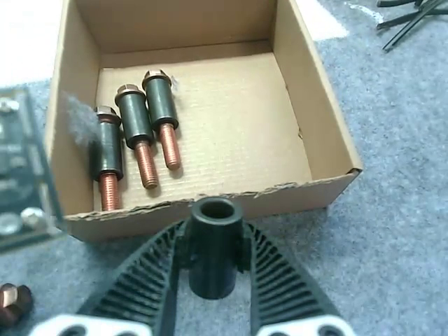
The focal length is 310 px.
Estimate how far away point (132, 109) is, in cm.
20.6
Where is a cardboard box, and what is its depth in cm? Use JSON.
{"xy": [264, 141], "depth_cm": 22.0}
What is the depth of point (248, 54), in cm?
25.8
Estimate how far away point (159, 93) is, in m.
0.21
